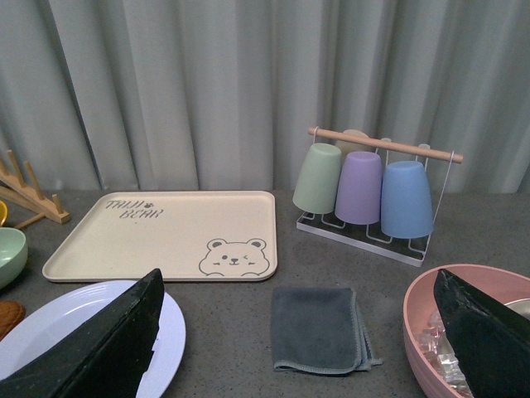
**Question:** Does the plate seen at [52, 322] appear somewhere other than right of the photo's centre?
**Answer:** yes

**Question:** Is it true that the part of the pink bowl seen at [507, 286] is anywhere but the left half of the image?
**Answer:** yes

